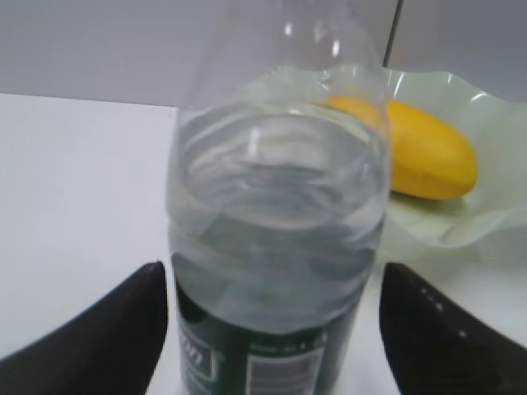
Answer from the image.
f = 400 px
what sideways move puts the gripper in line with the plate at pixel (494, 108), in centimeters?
right 16.5 cm

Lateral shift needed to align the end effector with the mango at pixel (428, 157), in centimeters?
right 9.8 cm

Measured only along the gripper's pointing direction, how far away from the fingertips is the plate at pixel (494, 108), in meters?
roughly 0.202 m

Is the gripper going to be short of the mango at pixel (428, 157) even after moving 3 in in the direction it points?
yes

